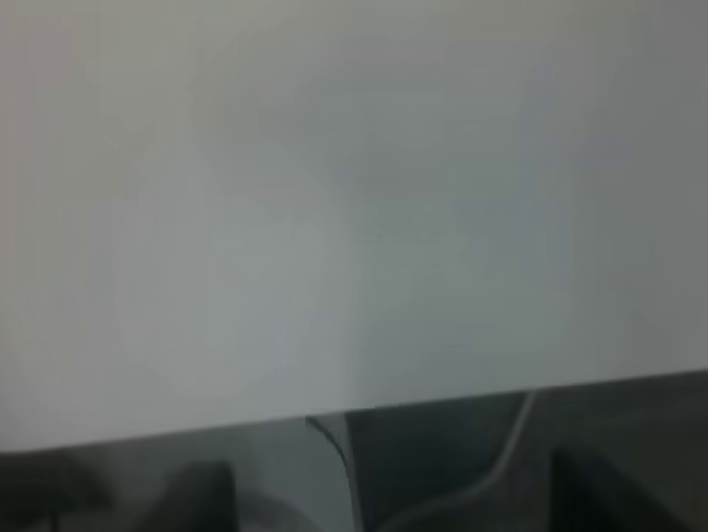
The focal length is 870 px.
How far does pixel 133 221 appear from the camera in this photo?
0.267 meters

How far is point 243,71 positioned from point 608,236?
119 millimetres

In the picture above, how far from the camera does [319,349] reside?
10.79 inches

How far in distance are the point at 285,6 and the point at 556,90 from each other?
3.24 inches

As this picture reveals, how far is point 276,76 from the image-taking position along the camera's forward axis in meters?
0.258

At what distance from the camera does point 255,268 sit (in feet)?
0.883

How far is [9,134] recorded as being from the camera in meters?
0.262

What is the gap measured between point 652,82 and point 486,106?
0.048 meters

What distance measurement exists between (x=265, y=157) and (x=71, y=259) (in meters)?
0.068

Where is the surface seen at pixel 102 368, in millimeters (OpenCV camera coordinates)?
(-79, 32, 276)

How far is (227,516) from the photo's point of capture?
11.1cm

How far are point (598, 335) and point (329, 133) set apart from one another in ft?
0.339

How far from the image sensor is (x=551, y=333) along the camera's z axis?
272 mm

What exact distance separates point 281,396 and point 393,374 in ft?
0.119

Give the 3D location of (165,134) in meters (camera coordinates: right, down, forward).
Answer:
(-0.056, -0.039, 0.262)

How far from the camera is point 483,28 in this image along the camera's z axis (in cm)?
25.5

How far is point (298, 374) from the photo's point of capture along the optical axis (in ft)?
0.905

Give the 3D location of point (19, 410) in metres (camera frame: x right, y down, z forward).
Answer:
(-0.106, 0.046, 0.279)
